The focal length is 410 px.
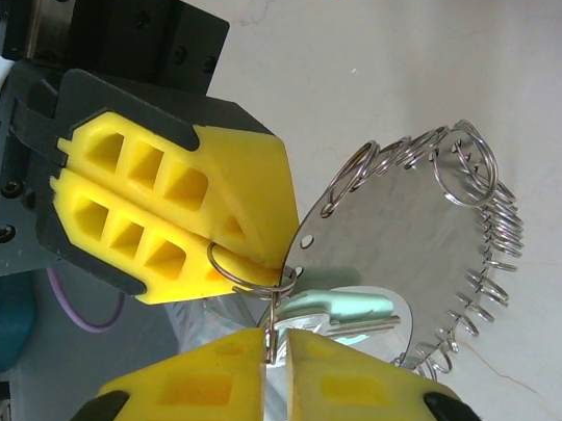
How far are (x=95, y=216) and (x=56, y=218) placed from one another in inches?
0.48

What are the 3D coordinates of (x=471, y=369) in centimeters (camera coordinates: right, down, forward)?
(10.6, 8.9, 23.0)

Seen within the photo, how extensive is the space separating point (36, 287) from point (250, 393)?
0.747 meters

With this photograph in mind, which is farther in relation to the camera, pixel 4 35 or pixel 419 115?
pixel 419 115

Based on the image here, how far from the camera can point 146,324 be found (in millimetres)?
439

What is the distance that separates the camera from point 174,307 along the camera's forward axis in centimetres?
41.5

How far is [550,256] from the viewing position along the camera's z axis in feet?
0.717

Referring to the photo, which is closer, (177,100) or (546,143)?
(177,100)

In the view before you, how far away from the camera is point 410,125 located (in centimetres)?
29.0

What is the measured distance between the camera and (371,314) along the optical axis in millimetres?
129

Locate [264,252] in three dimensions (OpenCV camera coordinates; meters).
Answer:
(-0.004, 0.010, 0.096)

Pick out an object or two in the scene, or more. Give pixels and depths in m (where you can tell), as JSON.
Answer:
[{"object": "keyring", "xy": [408, 233]}, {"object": "green key", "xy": [339, 311], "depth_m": 0.117}]

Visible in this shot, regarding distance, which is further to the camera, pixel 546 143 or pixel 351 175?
pixel 546 143

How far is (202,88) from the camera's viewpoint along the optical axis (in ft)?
0.504

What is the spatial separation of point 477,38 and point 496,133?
71 millimetres

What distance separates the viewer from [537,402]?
208mm

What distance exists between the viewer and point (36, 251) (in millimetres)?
135

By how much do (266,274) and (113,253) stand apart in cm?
4.3
